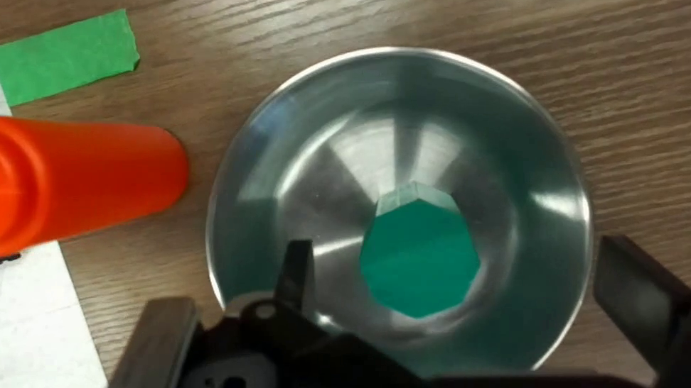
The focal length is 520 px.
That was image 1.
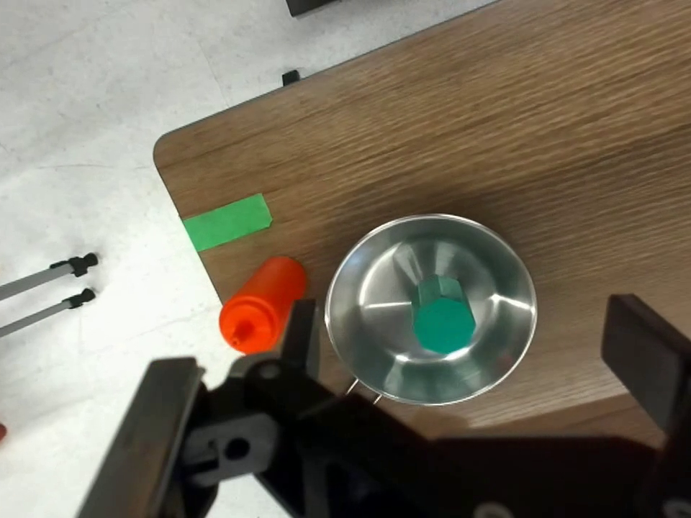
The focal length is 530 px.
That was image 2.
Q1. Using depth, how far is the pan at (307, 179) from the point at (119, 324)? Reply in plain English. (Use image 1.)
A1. Best guess: 4.3in.

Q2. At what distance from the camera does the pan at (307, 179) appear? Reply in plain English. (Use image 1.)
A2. Approximately 8.3in.

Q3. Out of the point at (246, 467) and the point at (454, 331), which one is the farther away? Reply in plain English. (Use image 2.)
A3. I'd go with the point at (454, 331).

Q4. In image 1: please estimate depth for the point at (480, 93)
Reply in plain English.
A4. It's roughly 7.1in from the lens.

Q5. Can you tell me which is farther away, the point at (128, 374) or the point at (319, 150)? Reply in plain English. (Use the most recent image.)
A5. The point at (128, 374), it's more distant.

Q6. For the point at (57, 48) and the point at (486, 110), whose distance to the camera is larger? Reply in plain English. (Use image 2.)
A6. That would be the point at (57, 48).

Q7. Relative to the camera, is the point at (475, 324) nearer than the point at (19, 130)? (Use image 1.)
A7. Nope

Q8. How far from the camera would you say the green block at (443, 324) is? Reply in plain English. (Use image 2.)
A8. It's 12.8in away.

